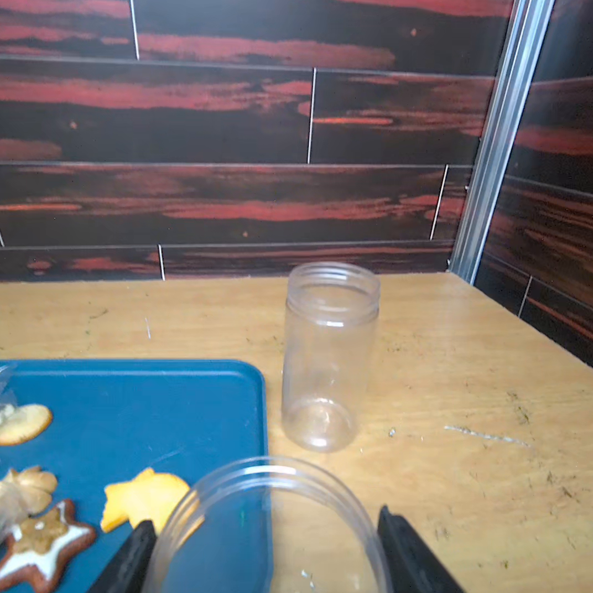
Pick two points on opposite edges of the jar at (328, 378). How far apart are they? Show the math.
True size ≈ 13.1 cm
Edge pixels: (324, 450), (335, 263)
Apparent size = √((335 - 324)² + (450 - 263)²) = 187 px
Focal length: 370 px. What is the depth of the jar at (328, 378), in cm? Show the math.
Depth = focal length × true size / apparent size = 370 × 13.1 / 187 = 25.9 cm
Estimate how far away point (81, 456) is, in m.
0.269
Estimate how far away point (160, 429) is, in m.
0.294
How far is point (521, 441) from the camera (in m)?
0.298
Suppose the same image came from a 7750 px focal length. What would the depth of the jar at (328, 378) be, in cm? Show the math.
Depth = focal length × true size / apparent size = 7750 × 13.1 / 187 = 542.9 cm
